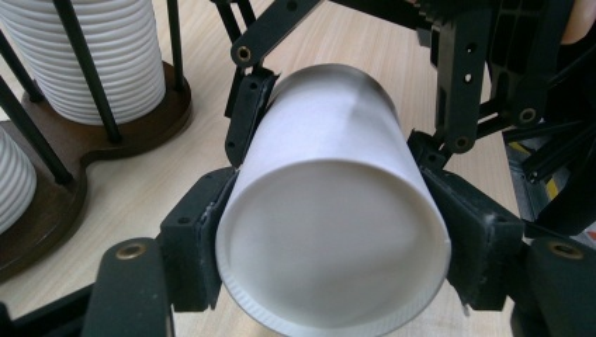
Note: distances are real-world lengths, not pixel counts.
Determine the distance from pixel (537, 197) to pixel (20, 108).
139 cm
Determine the distance from pixel (347, 148) to pixel (499, 223).
4 cm
Determine the distance from pixel (353, 110) to pixel (148, 96).
17 cm
